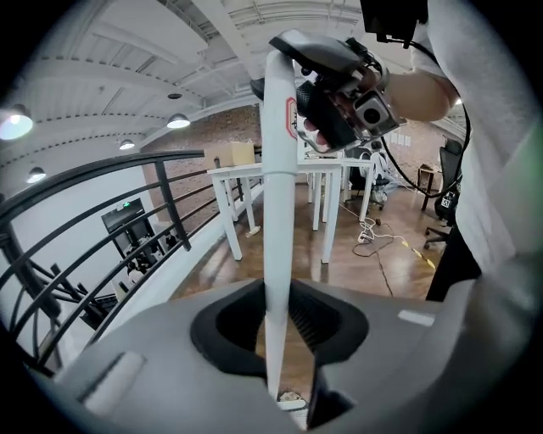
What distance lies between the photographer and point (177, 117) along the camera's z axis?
187.3cm

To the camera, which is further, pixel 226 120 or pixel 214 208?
pixel 214 208

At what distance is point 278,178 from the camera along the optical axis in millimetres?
91

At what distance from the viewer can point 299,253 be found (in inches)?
42.01

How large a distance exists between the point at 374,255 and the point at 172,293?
165.1cm

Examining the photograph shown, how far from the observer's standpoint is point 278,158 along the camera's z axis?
3.43 inches

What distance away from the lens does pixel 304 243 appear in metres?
1.187

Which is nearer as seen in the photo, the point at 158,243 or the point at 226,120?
the point at 226,120

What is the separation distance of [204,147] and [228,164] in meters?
3.759

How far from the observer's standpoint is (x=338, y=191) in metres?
0.688

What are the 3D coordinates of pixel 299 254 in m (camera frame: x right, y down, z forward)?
(0.229, 0.329, 1.055)

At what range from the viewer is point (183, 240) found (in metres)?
0.992

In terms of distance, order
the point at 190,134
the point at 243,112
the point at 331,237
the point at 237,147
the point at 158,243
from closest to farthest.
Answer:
1. the point at 237,147
2. the point at 331,237
3. the point at 243,112
4. the point at 190,134
5. the point at 158,243

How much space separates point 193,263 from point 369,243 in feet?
5.413

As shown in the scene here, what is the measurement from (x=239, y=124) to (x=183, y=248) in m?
3.501

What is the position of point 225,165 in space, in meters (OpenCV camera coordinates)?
(-0.279, -0.297, 0.696)

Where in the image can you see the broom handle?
[277,212]

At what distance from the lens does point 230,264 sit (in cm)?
102.1
